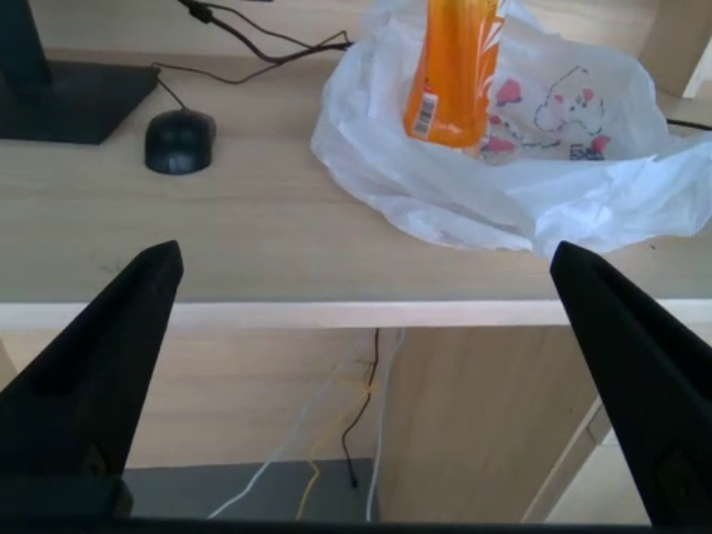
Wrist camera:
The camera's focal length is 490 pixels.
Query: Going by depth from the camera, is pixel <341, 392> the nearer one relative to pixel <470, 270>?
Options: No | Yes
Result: No
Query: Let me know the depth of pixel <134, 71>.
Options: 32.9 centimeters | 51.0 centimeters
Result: 51.0 centimeters
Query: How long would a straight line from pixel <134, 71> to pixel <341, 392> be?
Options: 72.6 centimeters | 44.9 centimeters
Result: 72.6 centimeters
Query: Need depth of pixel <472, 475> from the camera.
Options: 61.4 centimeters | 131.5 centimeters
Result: 61.4 centimeters
